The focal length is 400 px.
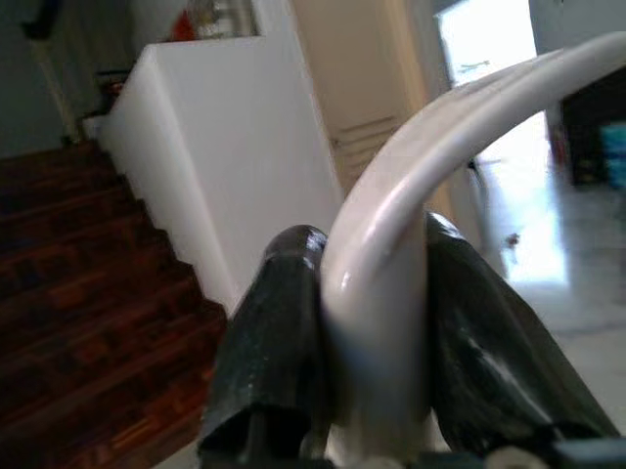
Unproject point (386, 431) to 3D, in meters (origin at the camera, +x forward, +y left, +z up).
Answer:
(0.068, -0.013, -0.035)

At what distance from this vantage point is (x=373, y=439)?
2.71 inches

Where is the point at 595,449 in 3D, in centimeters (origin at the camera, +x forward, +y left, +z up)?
(9.1, -6.5, -5.0)

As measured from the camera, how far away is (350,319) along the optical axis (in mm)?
63

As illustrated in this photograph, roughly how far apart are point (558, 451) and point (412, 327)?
58mm

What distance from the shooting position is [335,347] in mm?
66

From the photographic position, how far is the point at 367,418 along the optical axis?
0.223ft

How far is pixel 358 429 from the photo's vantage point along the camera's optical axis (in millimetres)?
69

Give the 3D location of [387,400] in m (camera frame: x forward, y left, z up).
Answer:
(0.066, -0.013, -0.029)

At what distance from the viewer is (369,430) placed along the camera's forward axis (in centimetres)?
6.9

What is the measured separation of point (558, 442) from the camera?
0.265ft

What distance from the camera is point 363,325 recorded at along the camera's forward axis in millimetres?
63

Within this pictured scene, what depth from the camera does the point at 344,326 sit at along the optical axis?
0.064m

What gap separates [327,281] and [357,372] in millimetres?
16
